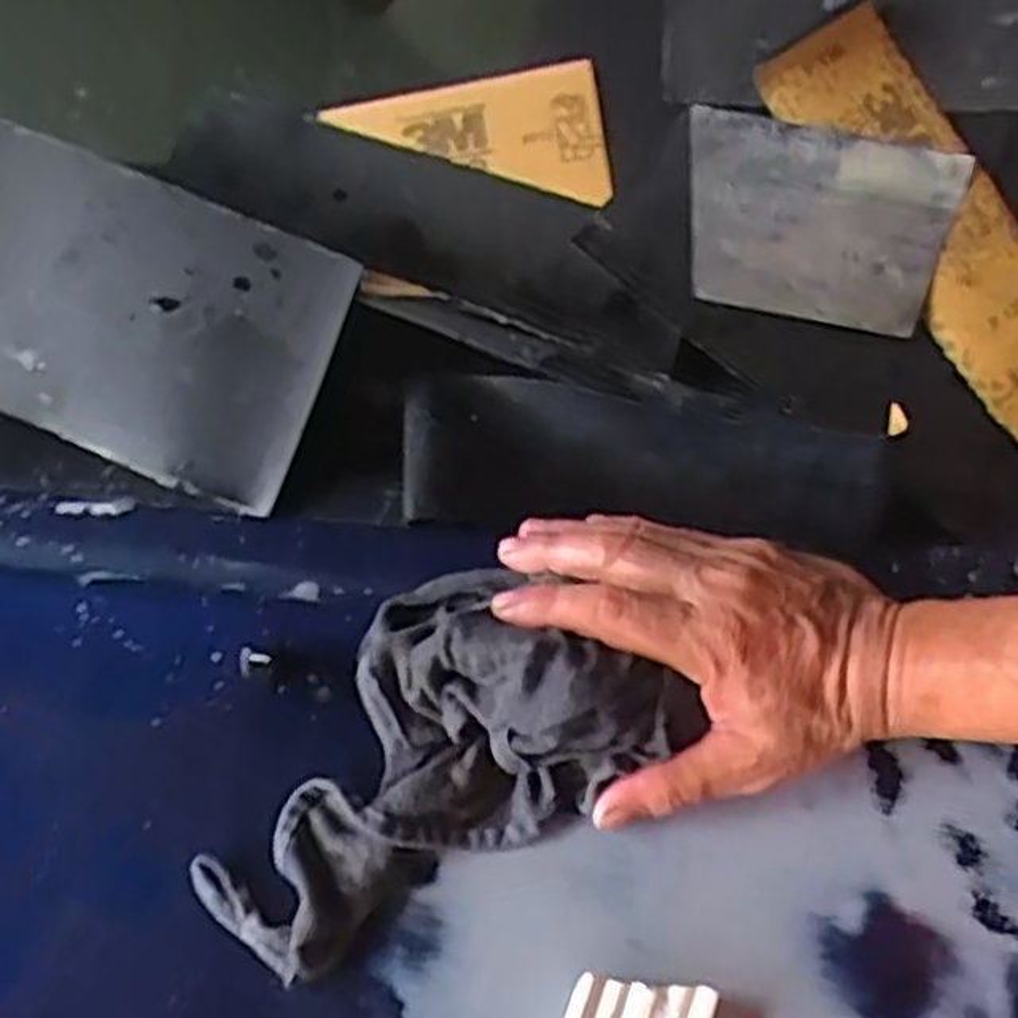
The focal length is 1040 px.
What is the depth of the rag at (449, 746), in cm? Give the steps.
Edges: (216, 923), (652, 660)
Real size ≈ 20.5 cm
Size in pixels = √((652 − 216)² + (923 − 660)²) = 509 px
Distance = focal length × real size / size in pixels = 1040 × 20.5 / 509 = 41.9 cm
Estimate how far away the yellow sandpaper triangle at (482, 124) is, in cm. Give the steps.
Edges: (316, 119), (593, 65)
Real size ≈ 14.8 cm
Size in pixels = √((593 − 316)² + (119 − 65)²) = 282 px
Distance = focal length × real size / size in pixels = 1040 × 14.8 / 282 = 54.6 cm
